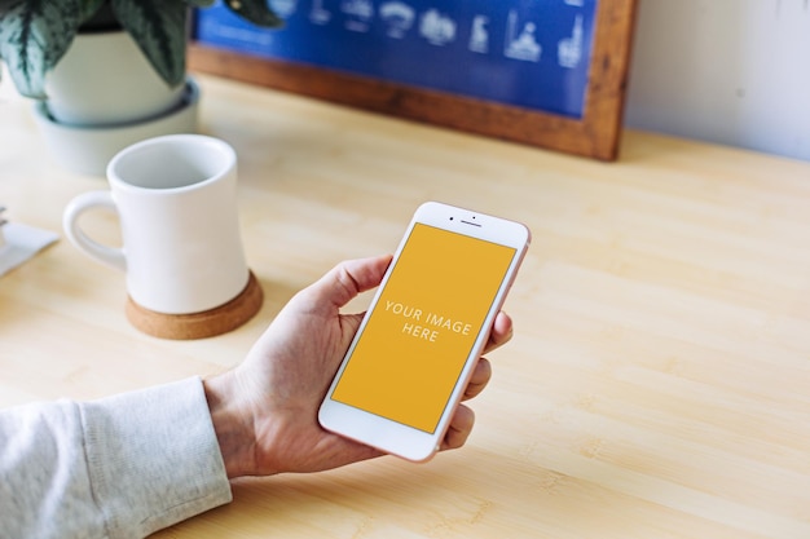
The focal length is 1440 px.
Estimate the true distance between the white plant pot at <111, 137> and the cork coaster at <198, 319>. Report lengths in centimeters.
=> 22.2
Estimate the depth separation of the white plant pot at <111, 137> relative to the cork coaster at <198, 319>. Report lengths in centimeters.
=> 15.6
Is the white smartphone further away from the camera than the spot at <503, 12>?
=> Nope
